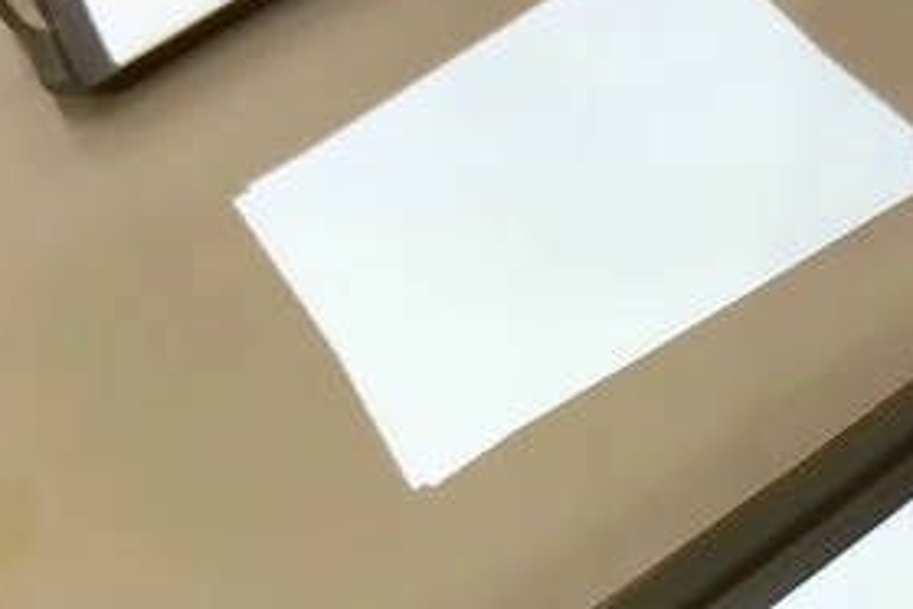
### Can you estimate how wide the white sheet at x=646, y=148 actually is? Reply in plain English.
The width across the white sheet at x=646, y=148 works out to 29.3 centimeters.

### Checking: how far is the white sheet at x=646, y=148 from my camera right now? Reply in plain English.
The distance from the camera to the white sheet at x=646, y=148 is 58.7 centimeters.

